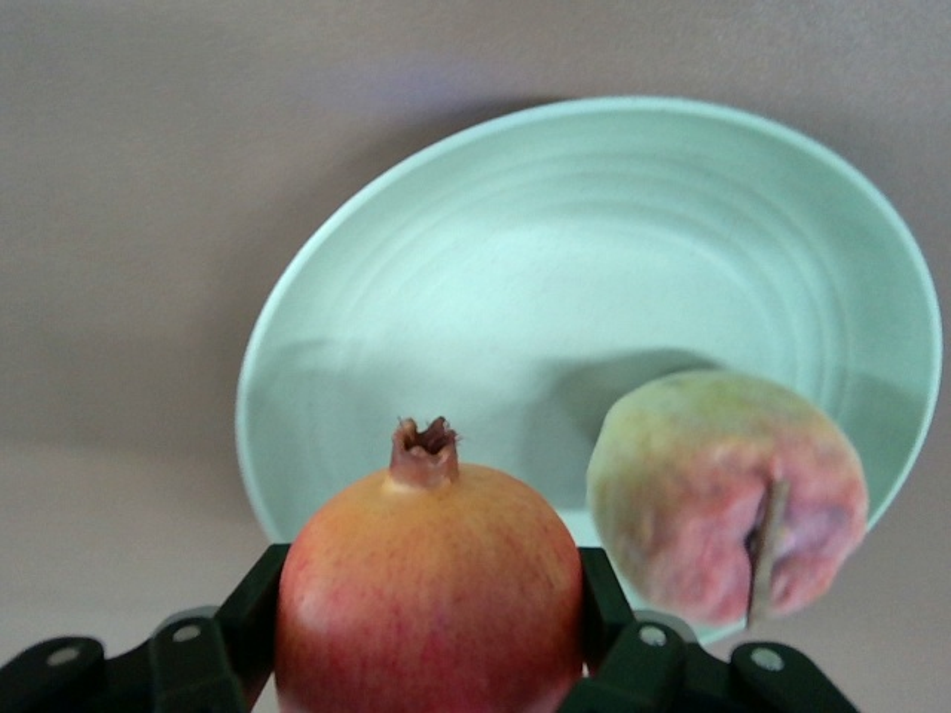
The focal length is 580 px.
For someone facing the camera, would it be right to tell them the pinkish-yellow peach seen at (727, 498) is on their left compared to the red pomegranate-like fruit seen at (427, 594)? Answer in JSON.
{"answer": "yes"}
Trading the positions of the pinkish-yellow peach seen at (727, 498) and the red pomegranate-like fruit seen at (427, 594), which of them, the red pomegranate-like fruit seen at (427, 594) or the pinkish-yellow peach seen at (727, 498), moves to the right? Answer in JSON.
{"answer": "the red pomegranate-like fruit"}
